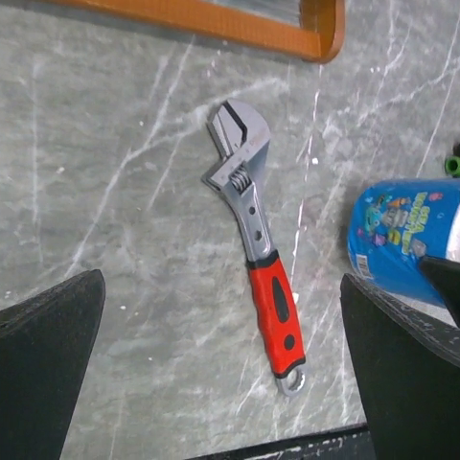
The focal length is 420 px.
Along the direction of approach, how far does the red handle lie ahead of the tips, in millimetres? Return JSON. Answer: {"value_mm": 77}
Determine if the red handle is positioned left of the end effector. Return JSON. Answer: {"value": false}
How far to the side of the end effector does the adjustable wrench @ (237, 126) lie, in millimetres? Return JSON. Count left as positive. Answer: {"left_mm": -4}
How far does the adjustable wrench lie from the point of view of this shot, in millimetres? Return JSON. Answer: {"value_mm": 307}
